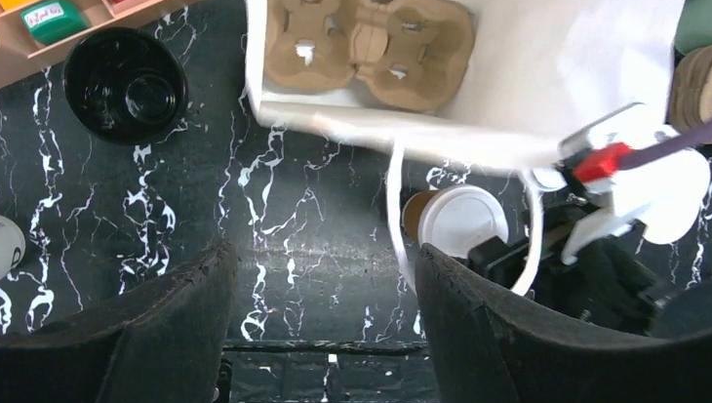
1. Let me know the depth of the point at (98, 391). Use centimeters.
5.9 cm
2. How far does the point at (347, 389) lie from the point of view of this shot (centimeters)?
51.2 cm
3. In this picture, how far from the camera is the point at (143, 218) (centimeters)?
42.6 cm
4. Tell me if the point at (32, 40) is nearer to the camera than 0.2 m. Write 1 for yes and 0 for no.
0
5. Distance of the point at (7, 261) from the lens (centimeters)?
36.1 cm
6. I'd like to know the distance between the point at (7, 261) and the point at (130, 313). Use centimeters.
39.3 cm
